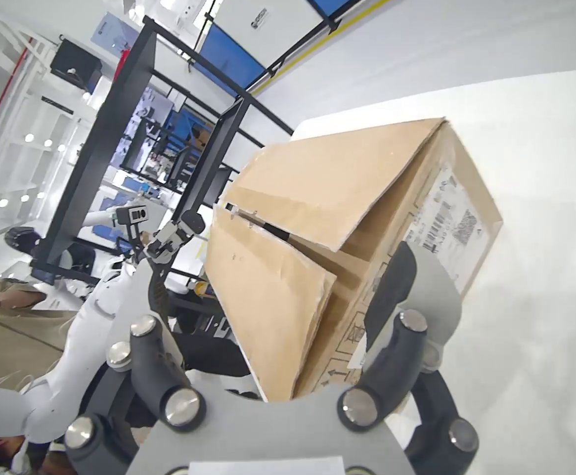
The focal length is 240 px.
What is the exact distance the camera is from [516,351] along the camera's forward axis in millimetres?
201

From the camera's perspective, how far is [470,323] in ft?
0.774

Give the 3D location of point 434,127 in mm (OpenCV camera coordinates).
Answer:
(101, -74, 161)

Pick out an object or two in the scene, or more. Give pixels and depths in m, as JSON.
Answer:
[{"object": "white label", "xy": [451, 215], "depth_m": 0.193}]

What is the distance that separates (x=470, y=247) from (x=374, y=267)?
123mm

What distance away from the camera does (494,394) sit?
20.2 cm

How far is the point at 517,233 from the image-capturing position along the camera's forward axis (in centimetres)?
22.9

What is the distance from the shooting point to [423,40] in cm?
131.7

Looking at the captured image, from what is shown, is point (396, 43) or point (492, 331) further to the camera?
point (396, 43)

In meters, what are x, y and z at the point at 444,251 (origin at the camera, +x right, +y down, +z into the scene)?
(0.132, 0.013, 0.202)

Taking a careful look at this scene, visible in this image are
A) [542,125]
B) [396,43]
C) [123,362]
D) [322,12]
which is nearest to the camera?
[123,362]

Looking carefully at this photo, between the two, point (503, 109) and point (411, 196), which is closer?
point (411, 196)

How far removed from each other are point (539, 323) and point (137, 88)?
3.554 ft

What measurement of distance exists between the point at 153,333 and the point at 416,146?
18.4cm

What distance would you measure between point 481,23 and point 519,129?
140.5 centimetres

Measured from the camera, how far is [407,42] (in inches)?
55.94

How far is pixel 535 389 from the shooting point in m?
0.182

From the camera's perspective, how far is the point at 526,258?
21.7 cm
